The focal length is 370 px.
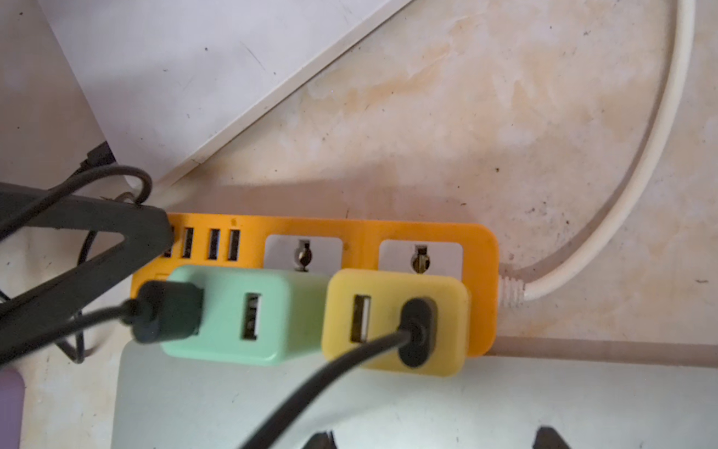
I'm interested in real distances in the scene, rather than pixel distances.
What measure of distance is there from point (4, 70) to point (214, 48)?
150mm

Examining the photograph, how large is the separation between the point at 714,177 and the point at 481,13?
0.445 feet

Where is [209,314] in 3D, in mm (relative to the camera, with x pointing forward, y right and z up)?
(117, -42, -25)

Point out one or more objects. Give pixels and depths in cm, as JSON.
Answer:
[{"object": "green charger", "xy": [240, 316], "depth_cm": 11.5}, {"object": "yellow charger", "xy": [383, 305], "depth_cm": 10.4}, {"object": "orange power strip", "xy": [372, 232], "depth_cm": 15.6}]

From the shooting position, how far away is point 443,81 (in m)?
0.19

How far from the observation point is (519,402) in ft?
0.46

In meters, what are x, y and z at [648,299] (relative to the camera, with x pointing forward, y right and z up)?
(0.143, 0.130, -0.031)

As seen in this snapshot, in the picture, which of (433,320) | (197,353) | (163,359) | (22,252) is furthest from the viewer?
(22,252)

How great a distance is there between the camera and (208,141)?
208 mm

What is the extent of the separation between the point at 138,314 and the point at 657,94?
21.9 cm

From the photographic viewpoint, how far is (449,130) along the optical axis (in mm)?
185

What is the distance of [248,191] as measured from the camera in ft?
0.69

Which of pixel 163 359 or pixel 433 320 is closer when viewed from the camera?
pixel 433 320

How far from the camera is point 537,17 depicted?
0.598ft

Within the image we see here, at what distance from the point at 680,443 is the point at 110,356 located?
0.893 ft

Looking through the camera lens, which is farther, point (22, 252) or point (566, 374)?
point (22, 252)

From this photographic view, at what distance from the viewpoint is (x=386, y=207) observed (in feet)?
0.62

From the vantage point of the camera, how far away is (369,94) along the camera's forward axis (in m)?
0.20
